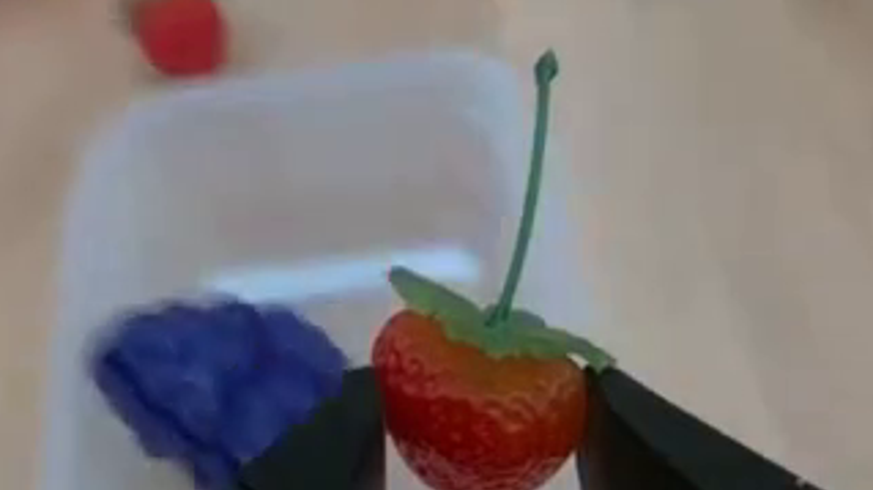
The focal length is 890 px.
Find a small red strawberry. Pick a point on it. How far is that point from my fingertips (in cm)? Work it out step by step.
Where the fingertips would meet: at (481, 404), depth ≈ 10.9 cm
Small red strawberry: at (176, 17), depth ≈ 29.2 cm
Forward = object depth - fingertip depth = 29.2 - 10.9 = 18.3 cm
Right of the fingertips ≈ -8.2 cm
Down from the fingertips ≈ -9.6 cm
Total distance = √(forward² + right² + down²) = √(18.3² + (-8.2)² + (-9.6)²) = 22.2 cm
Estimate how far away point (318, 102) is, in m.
0.243
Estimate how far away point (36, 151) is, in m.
0.306
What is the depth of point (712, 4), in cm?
29.8
